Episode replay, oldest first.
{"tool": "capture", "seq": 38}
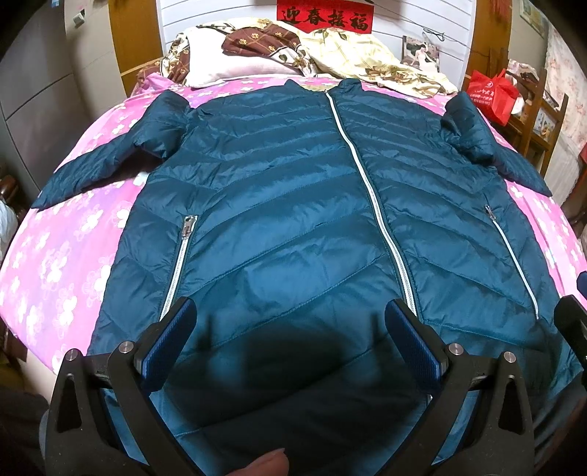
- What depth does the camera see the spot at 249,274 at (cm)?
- 15.9 centimeters
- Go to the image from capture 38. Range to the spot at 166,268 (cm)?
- 17.2 centimeters
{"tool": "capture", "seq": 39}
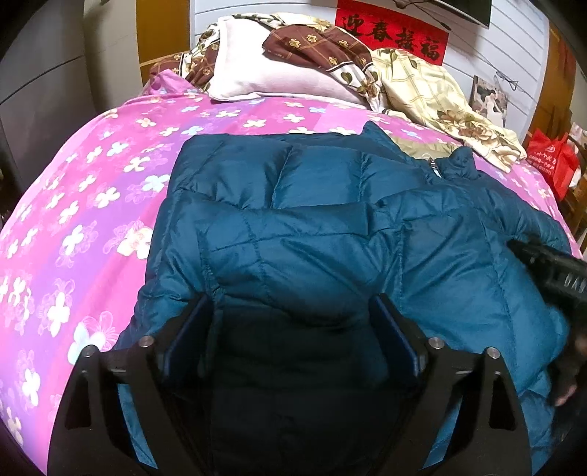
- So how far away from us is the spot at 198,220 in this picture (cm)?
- 11.8 centimeters
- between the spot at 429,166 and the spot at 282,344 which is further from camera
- the spot at 429,166
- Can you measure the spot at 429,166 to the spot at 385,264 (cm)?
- 21.2 centimeters
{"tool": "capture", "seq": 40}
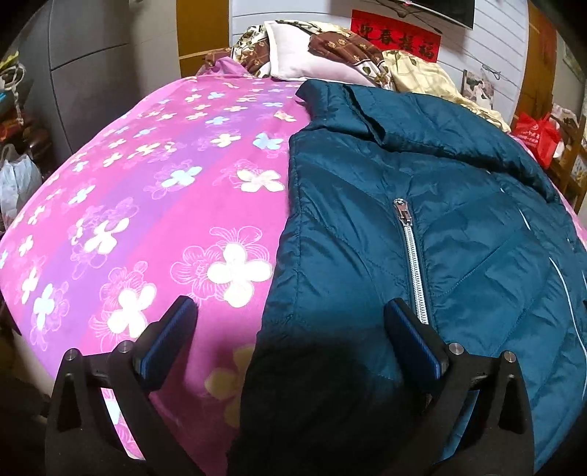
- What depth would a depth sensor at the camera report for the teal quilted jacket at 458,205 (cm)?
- 14.5 centimeters
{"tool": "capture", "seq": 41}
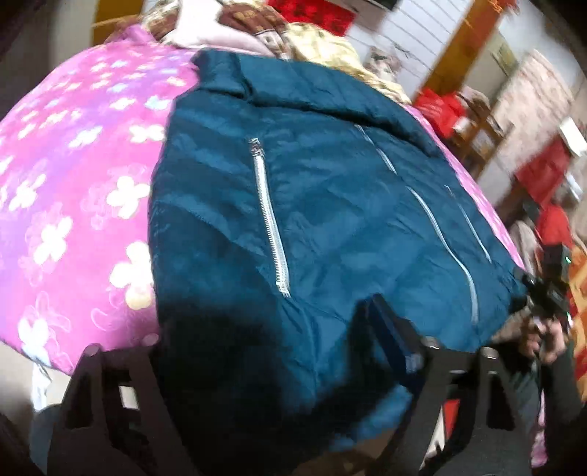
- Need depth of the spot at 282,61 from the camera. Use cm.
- 29.8 centimeters
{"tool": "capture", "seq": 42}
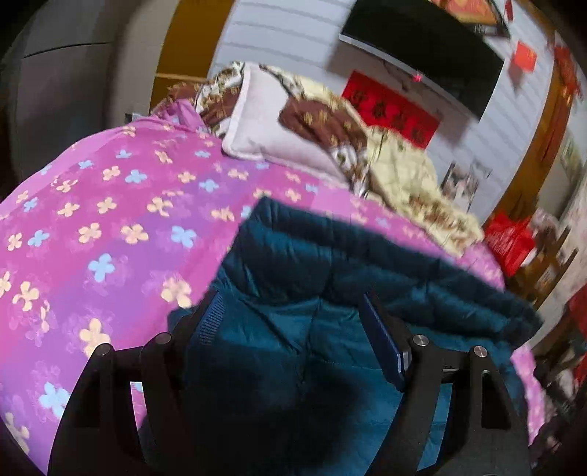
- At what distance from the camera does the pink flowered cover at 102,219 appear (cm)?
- 24.7 centimeters
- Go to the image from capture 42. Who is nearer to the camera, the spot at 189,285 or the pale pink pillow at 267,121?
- the spot at 189,285
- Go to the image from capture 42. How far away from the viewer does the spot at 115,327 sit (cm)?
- 16.2 centimeters
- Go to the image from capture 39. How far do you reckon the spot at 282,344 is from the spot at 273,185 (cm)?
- 9.8 centimeters
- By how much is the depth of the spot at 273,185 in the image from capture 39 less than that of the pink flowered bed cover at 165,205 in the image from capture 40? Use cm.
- 2.6 centimeters
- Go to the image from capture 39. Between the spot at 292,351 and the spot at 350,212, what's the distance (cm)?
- 7.8 centimeters
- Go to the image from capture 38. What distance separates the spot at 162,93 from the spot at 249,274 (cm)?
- 39.4 centimeters
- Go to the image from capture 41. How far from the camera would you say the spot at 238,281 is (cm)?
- 11.5 centimeters
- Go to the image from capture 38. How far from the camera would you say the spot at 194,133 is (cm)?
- 28.6 centimeters
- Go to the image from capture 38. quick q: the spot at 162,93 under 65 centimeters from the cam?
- yes
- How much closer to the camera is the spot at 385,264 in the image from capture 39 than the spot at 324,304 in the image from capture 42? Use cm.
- 9.5 centimeters
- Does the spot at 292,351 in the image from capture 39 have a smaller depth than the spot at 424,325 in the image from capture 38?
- no
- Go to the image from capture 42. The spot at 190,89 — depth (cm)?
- 61.9 centimeters
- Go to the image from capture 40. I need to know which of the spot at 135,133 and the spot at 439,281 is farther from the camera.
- the spot at 135,133
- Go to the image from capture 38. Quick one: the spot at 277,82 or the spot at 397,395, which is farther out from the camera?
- the spot at 277,82
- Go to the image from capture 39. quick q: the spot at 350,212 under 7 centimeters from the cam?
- no
